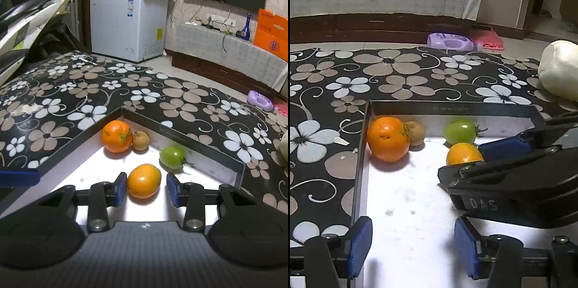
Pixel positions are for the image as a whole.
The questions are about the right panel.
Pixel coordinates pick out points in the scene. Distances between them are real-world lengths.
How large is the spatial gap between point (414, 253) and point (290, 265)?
0.399ft

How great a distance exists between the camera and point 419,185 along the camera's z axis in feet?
0.800

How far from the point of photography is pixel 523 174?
13.3 cm

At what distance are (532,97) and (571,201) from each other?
0.323 meters

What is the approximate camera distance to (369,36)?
1639 mm

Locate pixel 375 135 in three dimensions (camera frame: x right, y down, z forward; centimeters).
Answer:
(-4.9, -0.8, 23.8)

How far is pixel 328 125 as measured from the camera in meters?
0.298

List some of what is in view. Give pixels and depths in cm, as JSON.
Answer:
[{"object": "shallow white tray", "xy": [411, 261], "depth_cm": 18.9}]

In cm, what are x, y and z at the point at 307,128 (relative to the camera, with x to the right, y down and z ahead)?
(-13.6, -1.8, 29.0)

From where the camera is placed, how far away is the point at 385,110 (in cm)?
27.2

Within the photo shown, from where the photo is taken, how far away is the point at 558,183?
10.8 centimetres

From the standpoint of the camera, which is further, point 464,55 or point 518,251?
point 464,55

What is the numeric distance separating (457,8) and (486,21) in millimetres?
531

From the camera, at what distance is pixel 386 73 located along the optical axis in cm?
40.2

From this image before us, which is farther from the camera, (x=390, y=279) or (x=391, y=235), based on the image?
(x=391, y=235)

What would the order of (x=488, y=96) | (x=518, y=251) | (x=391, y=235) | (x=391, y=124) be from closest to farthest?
(x=518, y=251)
(x=391, y=235)
(x=391, y=124)
(x=488, y=96)

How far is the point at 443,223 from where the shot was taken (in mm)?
217

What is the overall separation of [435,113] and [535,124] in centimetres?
10.6
